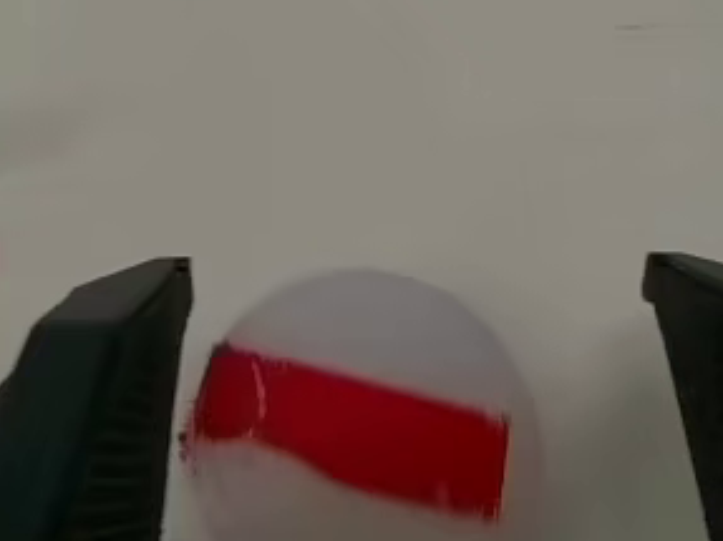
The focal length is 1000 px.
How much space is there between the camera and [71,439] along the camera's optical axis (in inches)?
2.62

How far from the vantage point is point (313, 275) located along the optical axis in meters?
0.117

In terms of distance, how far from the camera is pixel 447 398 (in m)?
0.103

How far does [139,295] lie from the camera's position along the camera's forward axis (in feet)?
0.271

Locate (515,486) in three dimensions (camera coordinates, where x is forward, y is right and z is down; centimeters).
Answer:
(9.7, 1.5, 2.0)

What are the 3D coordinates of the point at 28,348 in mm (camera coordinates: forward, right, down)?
(76, -26, 6)

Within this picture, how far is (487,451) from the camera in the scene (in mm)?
99

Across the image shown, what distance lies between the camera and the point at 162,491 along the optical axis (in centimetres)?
7.9

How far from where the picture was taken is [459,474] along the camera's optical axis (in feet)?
0.322

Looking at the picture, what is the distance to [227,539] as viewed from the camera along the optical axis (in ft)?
0.319

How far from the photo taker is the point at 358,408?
0.337 feet

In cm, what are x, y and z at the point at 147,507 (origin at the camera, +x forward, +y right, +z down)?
(7.6, -1.6, 1.8)
